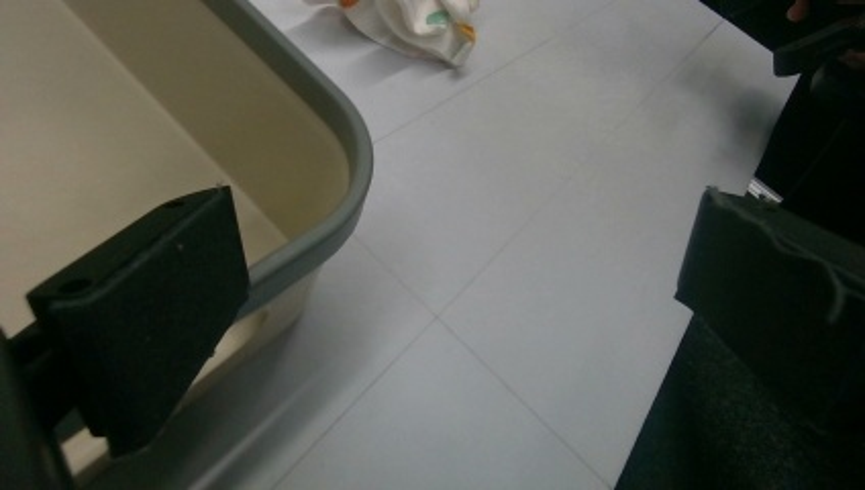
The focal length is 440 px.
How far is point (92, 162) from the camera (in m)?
0.19
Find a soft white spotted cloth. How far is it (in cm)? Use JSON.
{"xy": [425, 27], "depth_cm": 27.8}
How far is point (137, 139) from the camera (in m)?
0.20
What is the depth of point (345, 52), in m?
0.28
